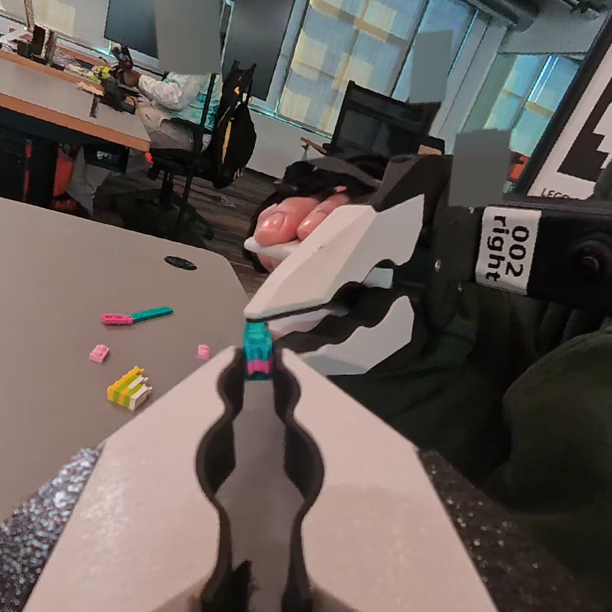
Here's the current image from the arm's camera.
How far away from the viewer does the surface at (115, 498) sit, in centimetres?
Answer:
7.7 cm.
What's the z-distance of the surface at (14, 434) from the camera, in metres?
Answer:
Maybe 0.217 m.
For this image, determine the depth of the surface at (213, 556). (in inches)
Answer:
The camera is 2.7 in from the surface at (213, 556).
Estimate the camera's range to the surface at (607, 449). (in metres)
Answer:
It's 0.228 m away.
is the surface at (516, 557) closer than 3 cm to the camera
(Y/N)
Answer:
N.
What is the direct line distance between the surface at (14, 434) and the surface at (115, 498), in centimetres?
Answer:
Around 17.8 cm, point to point.
